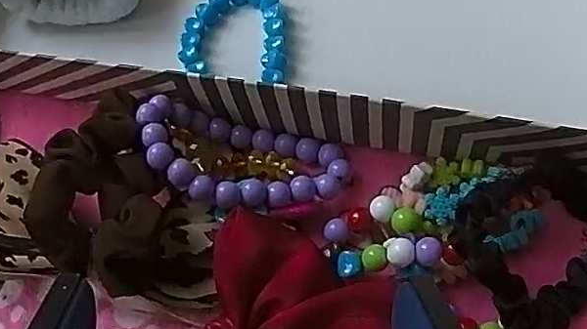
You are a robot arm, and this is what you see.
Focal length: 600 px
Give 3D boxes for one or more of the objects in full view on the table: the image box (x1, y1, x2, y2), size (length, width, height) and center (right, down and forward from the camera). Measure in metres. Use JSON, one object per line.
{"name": "dark brown scrunchie", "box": [25, 92, 211, 297], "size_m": [0.068, 0.050, 0.041], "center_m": [-0.066, 0.017, 0.209]}
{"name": "colorful bead bracelet", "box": [323, 192, 462, 279], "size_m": [0.044, 0.028, 0.018], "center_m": [0.034, 0.024, 0.206]}

